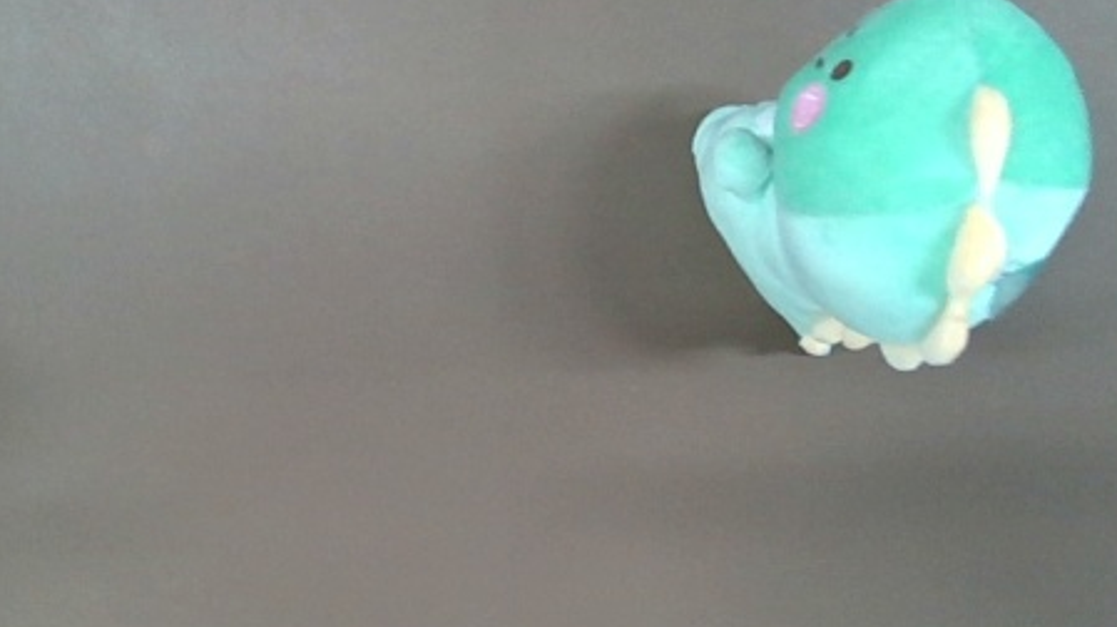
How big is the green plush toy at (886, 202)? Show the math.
Actual size ≈ 16.1 cm
Edges: (756, 285), (1076, 83)
Apparent size = √((1076 − 756)² + (285 − 83)²) = 378 px
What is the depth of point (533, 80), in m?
0.490
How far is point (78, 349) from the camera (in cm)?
54.8
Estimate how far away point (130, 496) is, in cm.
56.6
